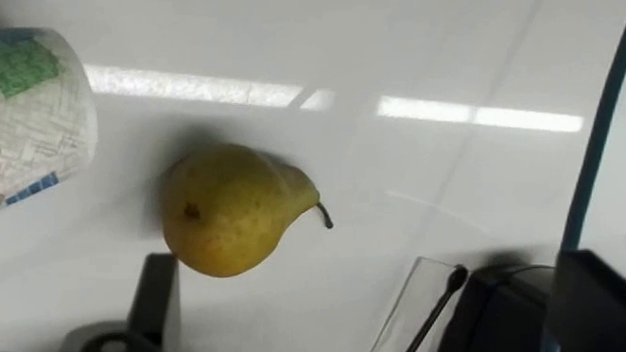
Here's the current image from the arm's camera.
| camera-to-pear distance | 13 inches |
